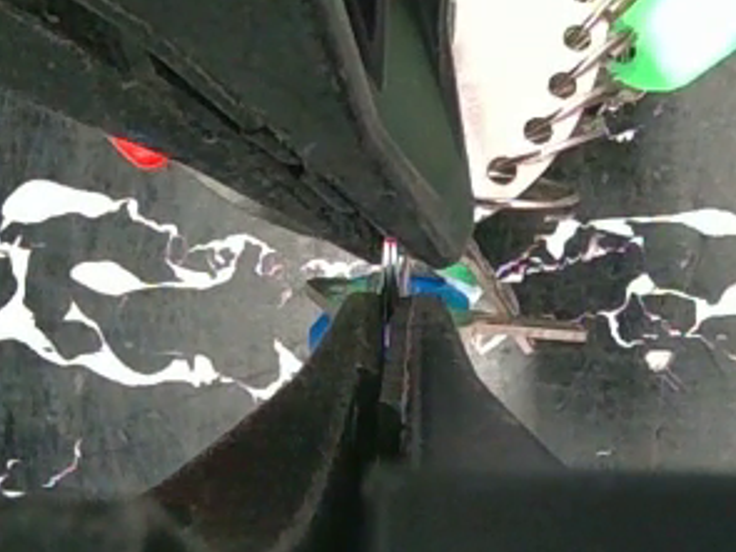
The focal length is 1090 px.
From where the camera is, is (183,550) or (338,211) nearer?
(183,550)

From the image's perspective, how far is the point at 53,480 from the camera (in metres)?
0.23

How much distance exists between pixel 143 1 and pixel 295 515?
3.8cm

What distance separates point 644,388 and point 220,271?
0.09 meters

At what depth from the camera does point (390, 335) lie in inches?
4.90

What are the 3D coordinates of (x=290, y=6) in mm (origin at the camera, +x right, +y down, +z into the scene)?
(-6, -20, 81)

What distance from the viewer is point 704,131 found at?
187mm

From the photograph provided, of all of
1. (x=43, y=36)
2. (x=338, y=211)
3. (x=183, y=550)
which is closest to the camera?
(x=183, y=550)

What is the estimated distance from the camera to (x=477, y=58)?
178 mm

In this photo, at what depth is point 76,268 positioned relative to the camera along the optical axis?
22.6cm

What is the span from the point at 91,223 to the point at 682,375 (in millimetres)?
120

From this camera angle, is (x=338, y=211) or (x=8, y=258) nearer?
(x=338, y=211)

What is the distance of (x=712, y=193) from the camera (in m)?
0.19

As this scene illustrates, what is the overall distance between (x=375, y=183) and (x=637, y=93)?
0.301 ft

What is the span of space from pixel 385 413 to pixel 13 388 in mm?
155

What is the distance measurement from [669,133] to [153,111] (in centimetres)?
11.7

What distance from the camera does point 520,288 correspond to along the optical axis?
20.1 cm

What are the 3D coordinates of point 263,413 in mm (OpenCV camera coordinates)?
(-9, 12, 102)

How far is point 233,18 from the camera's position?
0.08 m

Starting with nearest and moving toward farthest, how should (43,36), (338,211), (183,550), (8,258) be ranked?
(183,550)
(43,36)
(338,211)
(8,258)

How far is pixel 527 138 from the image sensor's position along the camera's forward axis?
17.9 centimetres

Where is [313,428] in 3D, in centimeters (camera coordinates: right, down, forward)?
(-0.5, 1.3, 9.5)

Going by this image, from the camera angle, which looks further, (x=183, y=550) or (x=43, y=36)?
(x=43, y=36)
